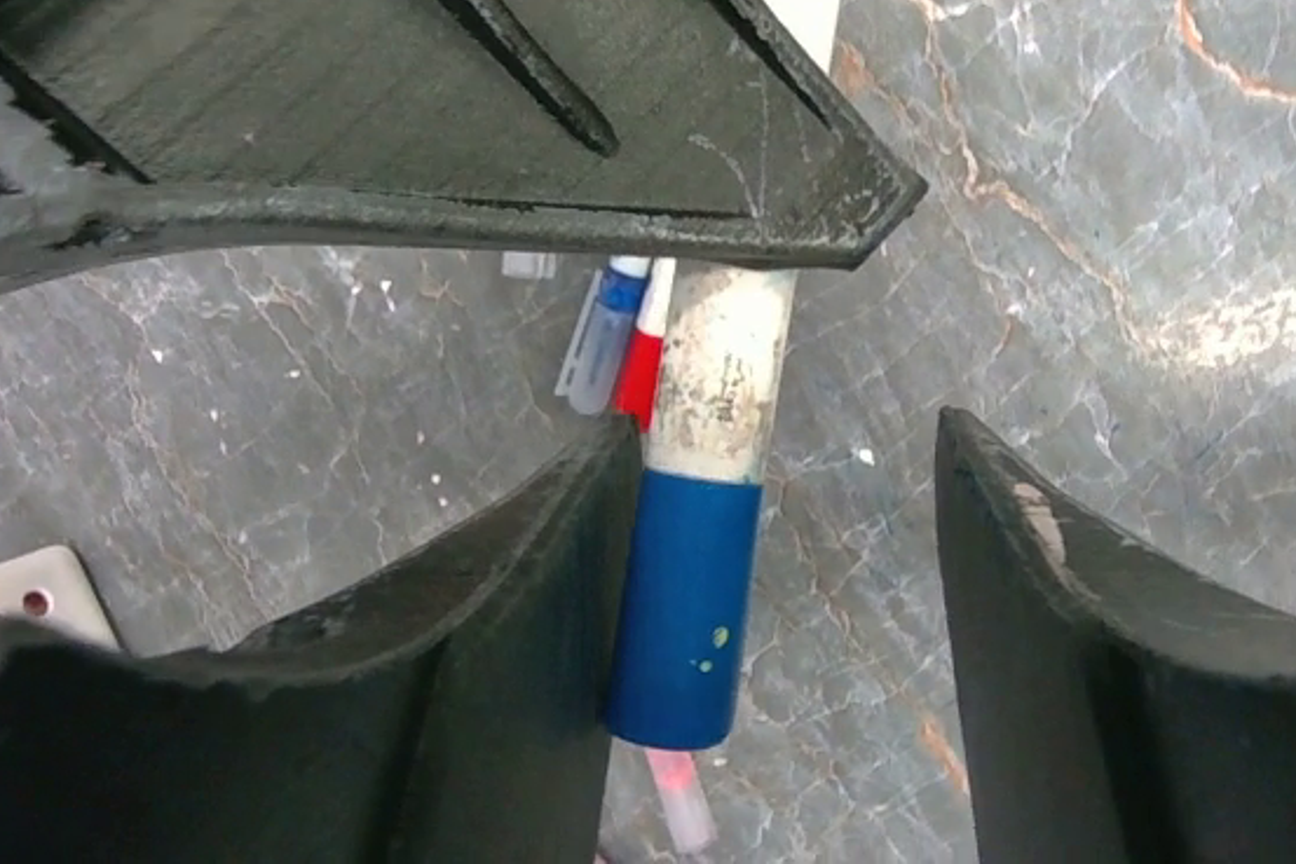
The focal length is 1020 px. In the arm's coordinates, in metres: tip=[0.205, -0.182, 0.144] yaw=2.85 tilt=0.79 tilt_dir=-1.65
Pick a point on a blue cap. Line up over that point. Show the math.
Blue cap: at (678, 652)
Where the gripper would land: (787, 431)
Error right in the picture ≈ -0.004 m
Error up in the picture ≈ -0.017 m
Picture right, in the arm's axes = (cos(yaw), sin(yaw)) = (cos(2.85), sin(2.85)) = (-0.958, 0.287)
Picture up, in the arm's axes = (-sin(yaw), cos(yaw)) = (-0.287, -0.958)
Move = error right × picture right + error up × picture up = -0.004 × (-0.958, 0.287) + (-0.017) × (-0.287, -0.958) = (0.009, 0.015) m
New position = tip + move = (0.205, -0.182) + (0.009, 0.015) = (0.214, -0.167) m
Distance to move = √(0.009² + 0.015²) = 0.017 m
Lined up before moving (within 0.02 m)? 0.017 < 0.02, so yes
